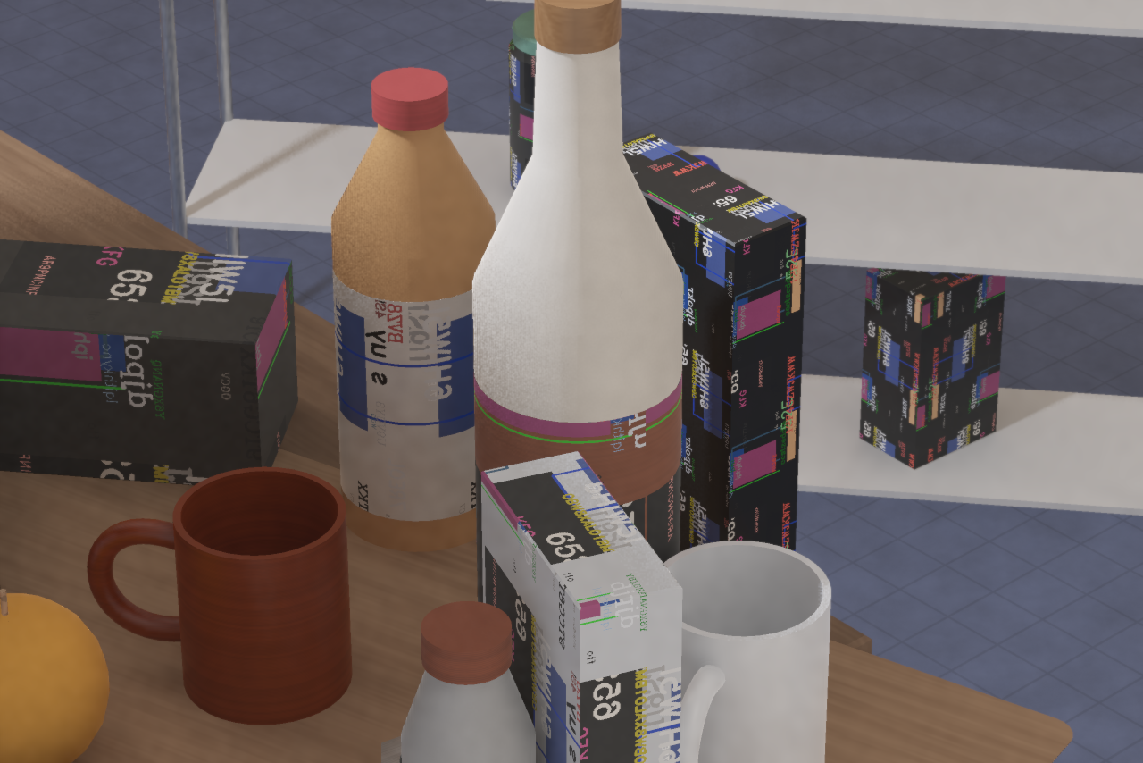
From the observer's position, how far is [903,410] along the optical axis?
312.3 cm

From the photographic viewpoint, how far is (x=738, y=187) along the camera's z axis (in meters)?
1.422

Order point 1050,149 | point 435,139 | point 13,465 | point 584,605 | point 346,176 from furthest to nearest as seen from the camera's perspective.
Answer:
point 1050,149, point 346,176, point 13,465, point 435,139, point 584,605

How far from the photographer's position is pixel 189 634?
1.441 m

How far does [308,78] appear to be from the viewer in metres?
3.794

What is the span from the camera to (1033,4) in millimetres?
2911

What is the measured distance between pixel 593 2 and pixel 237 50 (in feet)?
8.488

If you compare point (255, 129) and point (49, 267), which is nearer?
point (49, 267)

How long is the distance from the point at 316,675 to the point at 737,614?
6.47 inches

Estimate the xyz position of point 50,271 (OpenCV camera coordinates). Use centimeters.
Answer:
(-22.1, -4.7, 160.6)

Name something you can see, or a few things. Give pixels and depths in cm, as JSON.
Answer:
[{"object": "mug", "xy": [241, 604], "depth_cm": 141.7}]

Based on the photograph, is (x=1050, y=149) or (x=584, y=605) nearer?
(x=584, y=605)

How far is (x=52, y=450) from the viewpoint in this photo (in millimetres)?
1594

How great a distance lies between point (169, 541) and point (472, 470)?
5.97 inches

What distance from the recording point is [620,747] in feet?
4.099

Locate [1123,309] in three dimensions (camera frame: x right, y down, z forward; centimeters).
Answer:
(49.4, -6.4, 338.4)

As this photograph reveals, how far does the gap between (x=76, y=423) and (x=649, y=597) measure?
43.3 centimetres

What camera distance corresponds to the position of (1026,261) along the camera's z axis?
3.003m
